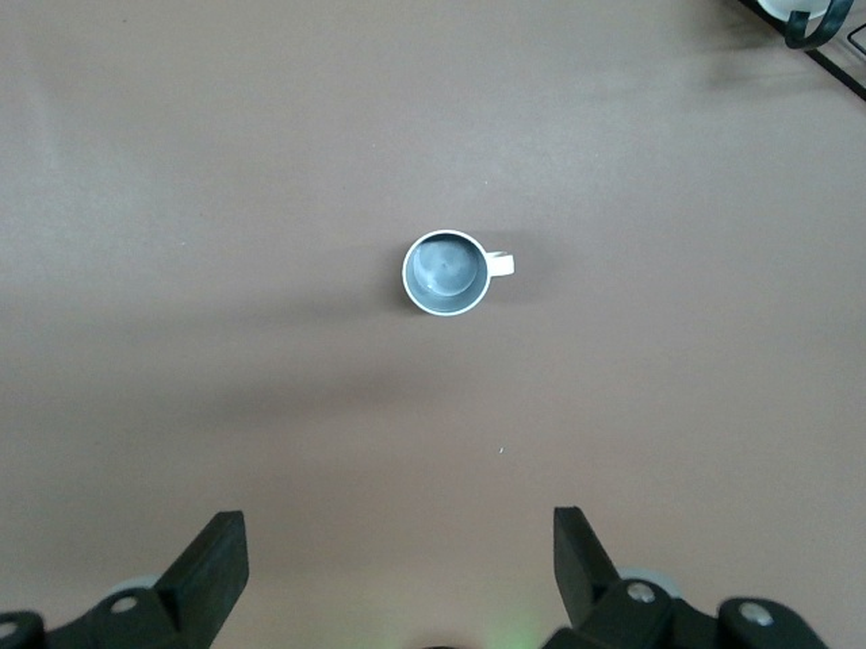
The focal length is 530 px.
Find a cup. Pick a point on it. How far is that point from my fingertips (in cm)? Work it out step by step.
Where the fingertips would meet: pixel (401, 517), depth ≈ 16.4 cm
Cup: pixel (449, 269), depth ≈ 58.2 cm
Forward = object depth - fingertip depth = 58.2 - 16.4 = 41.8 cm
Right of the fingertips ≈ 2.6 cm
Down from the fingertips ≈ -12.3 cm
Straight-line distance = √(forward² + right² + down²) = √(41.8² + 2.6² + (-12.3)²) = 43.6 cm
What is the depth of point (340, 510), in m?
0.652
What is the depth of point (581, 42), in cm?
53.5
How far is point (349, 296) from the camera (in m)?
0.597
